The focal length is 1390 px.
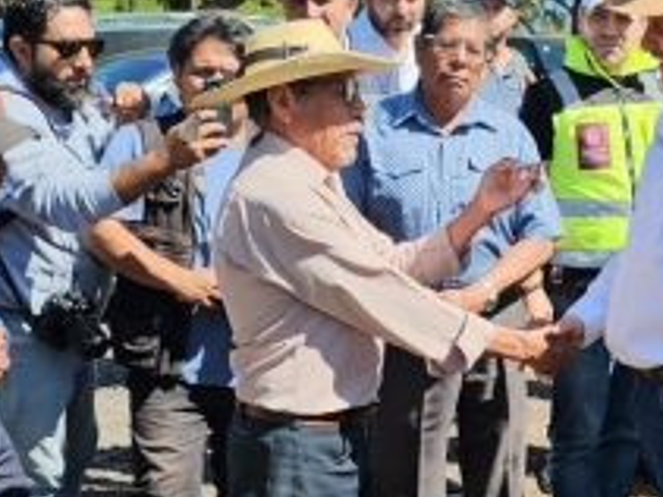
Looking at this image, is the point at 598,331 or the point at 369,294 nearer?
the point at 369,294

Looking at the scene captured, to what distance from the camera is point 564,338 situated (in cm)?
344

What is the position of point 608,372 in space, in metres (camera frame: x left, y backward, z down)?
(-0.94, -4.65, 0.42)

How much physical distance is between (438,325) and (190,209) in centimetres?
155

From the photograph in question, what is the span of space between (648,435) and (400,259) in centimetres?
97

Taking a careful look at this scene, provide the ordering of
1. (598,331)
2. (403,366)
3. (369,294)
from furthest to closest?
(403,366)
(598,331)
(369,294)

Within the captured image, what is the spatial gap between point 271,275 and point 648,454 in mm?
926

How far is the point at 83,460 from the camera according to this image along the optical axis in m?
4.63

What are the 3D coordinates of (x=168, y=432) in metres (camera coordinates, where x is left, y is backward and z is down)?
(0.48, -4.30, 0.56)

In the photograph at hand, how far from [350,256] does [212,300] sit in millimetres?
1372

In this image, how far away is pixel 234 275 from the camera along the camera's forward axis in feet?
10.2

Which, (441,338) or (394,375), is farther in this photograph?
(394,375)

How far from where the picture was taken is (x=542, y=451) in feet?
21.2

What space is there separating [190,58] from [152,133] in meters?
0.26

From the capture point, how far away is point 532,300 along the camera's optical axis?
4323 mm

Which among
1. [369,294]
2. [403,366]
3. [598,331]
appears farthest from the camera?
[403,366]

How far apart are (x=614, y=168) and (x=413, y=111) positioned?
798 mm

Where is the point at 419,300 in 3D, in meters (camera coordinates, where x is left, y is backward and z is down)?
(-0.19, -3.04, 0.11)

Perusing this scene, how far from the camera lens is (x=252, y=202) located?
300 centimetres

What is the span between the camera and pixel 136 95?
464 centimetres

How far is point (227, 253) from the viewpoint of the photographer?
308 cm

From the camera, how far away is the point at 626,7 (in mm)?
2985

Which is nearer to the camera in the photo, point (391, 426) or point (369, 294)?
point (369, 294)
